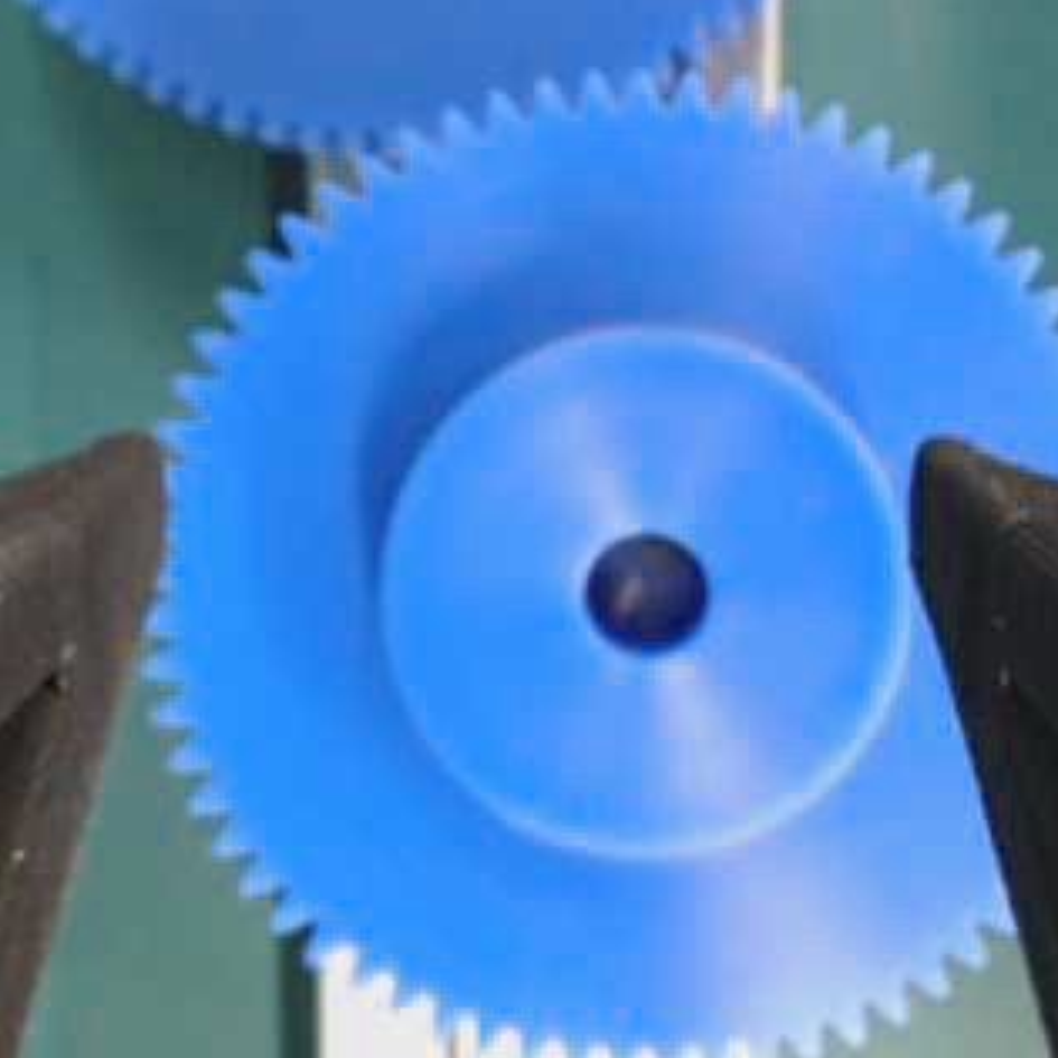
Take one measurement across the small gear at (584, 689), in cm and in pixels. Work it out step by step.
Actual size ≈ 9.7 cm
Endpoints: (485, 1028), (755, 109)
Apparent size = √((755 − 485)² + (1028 − 109)²) = 958 px
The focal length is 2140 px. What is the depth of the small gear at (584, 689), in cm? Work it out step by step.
Distance = focal length × actual size / apparent size = 2140 × 9.7 / 958 = 21.7 cm
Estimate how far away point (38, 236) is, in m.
0.30
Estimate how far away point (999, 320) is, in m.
0.21
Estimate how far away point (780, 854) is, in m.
0.21
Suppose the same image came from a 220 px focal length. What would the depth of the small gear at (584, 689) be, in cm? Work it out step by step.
Distance = focal length × actual size / apparent size = 220 × 9.7 / 958 = 2.2 cm
